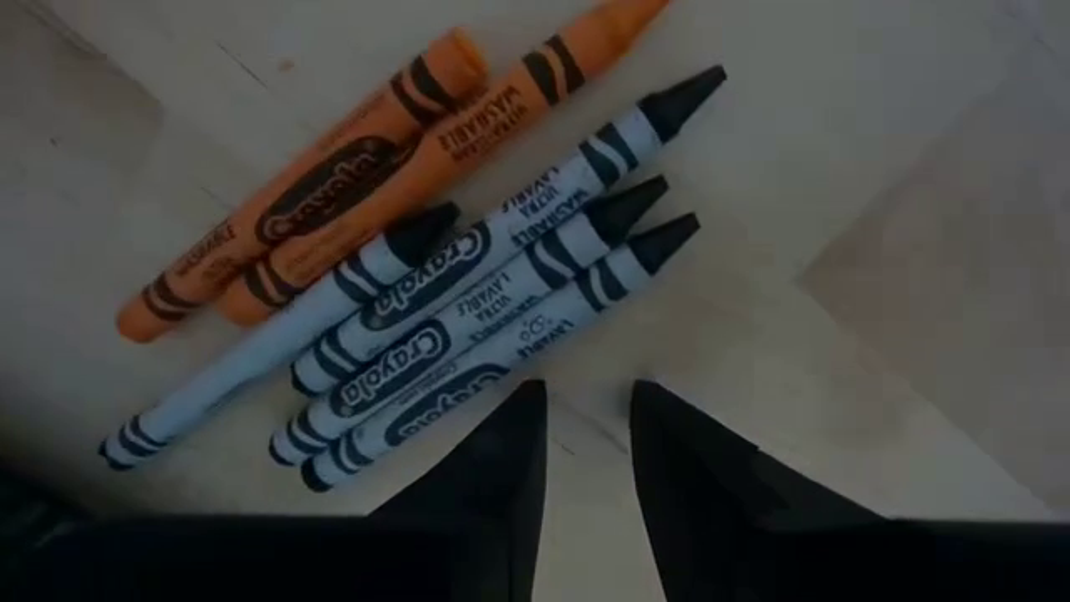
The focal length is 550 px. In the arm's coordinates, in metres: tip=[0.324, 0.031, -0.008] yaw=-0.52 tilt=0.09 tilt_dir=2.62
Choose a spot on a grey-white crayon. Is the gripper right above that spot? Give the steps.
Grey-white crayon: at (398, 249)
Spot straight below the gripper: (593, 395)
Gap right in the image ≈ -0.033 m
Gap up in the image ≈ 0.032 m
Image right, in the arm's axes = (cos(yaw), sin(yaw)) = (cos(-0.52), sin(-0.52)) = (0.868, -0.497)
Image up, in the arm's axes = (-sin(yaw), cos(yaw)) = (0.497, 0.868)
Move = gap right × image right + gap up × image up = -0.033 × (0.868, -0.497) + 0.032 × (0.497, 0.868) = (-0.013, 0.044) m
Goal = tip + move = (0.324, 0.031) + (-0.013, 0.044) = (0.311, 0.075) m
Distance to move = √((-0.013)² + 0.044²) = 0.046 m
Lined up (within 0.02 m)? 0.046 ≥ 0.02, so no
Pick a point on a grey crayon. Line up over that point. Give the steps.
Grey crayon: at (540, 270)
Spot straight below the gripper: (593, 395)
Gap right in the image ≈ -0.010 m
Gap up in the image ≈ 0.029 m
Image right, in the arm's axes = (cos(yaw), sin(yaw)) = (cos(-0.52), sin(-0.52)) = (0.868, -0.497)
Image up, in the arm's axes = (-sin(yaw), cos(yaw)) = (0.497, 0.868)
Move = gap right × image right + gap up × image up = -0.010 × (0.868, -0.497) + 0.029 × (0.497, 0.868) = (0.006, 0.030) m
Goal = tip + move = (0.324, 0.031) + (0.006, 0.030) = (0.330, 0.061) m
Distance to move = √(0.006² + 0.030²) = 0.031 m
Already lined up (within 0.02 m)? 0.031 ≥ 0.02, so no
